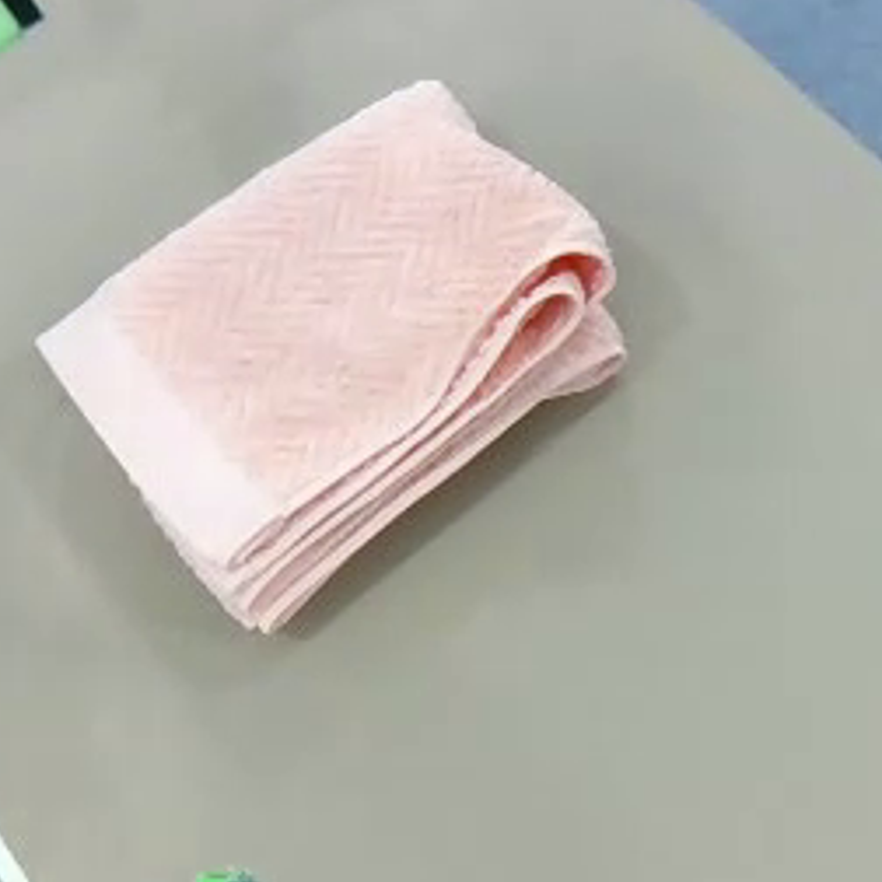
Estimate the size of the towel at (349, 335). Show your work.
True size ≈ 24.6 cm
Edge pixels: (142, 492), (553, 183)
Size in the image = sqrt((553 - 142)^2 + (492 - 183)^2) = 514 px
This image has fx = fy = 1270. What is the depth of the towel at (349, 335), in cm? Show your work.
Distance = focal length * true size / size in the image = 1270 * 24.6 / 514 = 60.8 cm
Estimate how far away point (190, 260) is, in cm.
61.2
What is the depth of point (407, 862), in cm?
57.2
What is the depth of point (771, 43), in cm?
182.2
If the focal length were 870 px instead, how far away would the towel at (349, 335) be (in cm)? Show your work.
Distance = focal length * true size / size in the image = 870 * 24.6 / 514 = 41.6 cm
